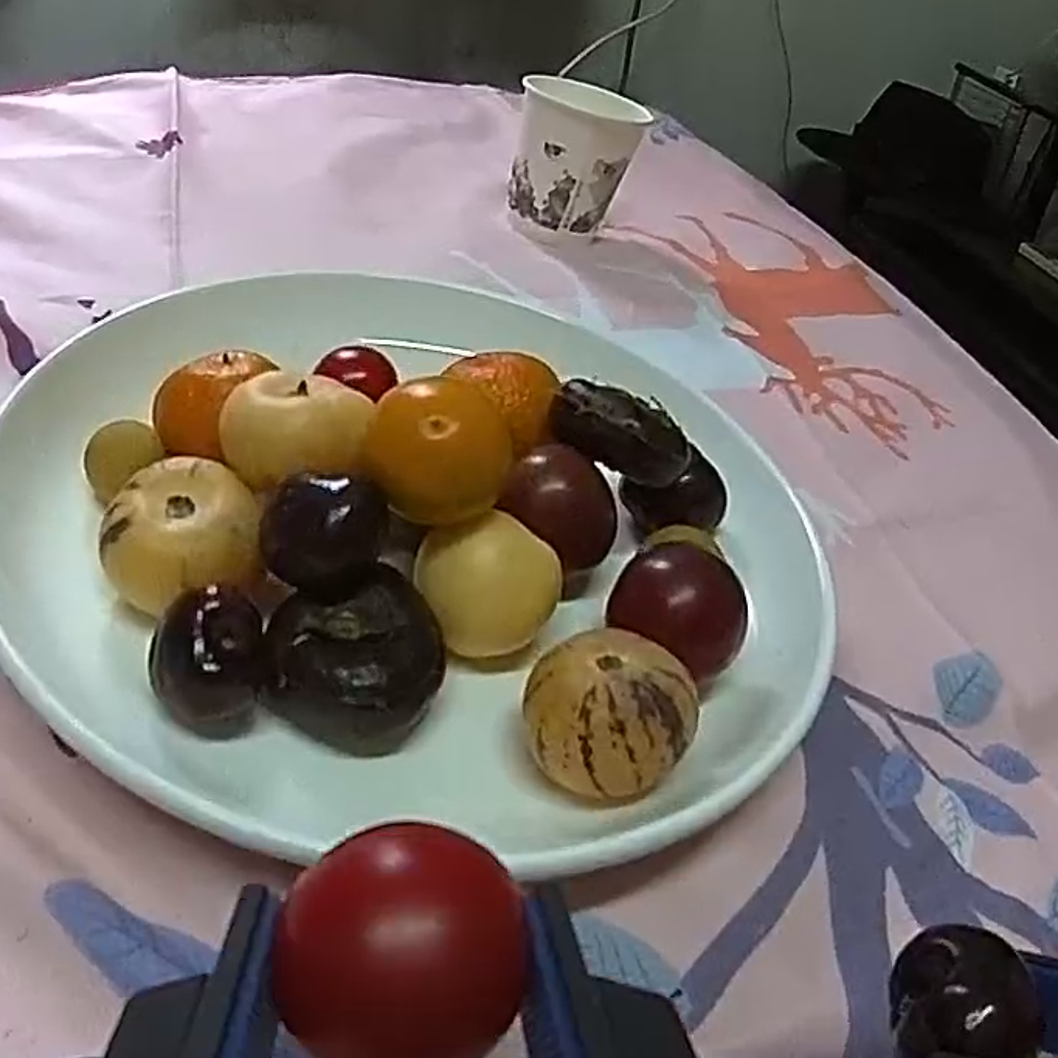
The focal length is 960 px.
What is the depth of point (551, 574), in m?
0.248
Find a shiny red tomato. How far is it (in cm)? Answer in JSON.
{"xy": [399, 939], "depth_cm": 10.3}
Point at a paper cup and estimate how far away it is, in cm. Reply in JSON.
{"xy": [580, 134], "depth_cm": 42.5}
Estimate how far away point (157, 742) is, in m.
0.221
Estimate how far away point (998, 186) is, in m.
1.073
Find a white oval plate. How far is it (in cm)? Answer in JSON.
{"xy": [280, 791], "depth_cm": 22.3}
